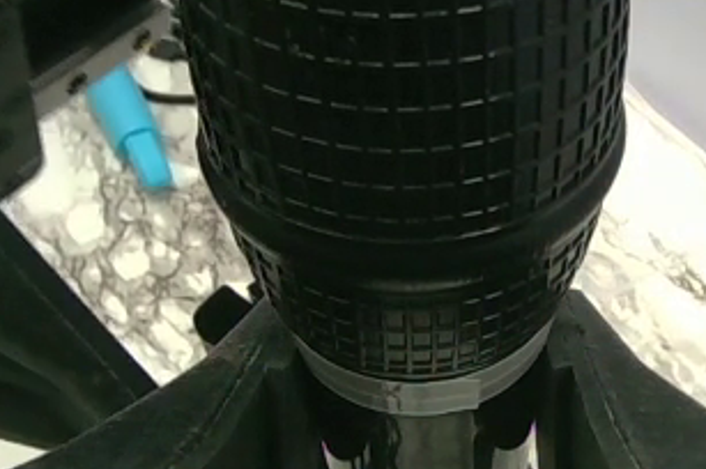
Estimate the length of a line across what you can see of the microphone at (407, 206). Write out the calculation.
Real span ≈ 3.6 cm
Edge pixels: (221, 206), (599, 206)
Apparent span = 599 - 221 = 378 px
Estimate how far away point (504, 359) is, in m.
0.10
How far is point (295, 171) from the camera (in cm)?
7.9
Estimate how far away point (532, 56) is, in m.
0.07
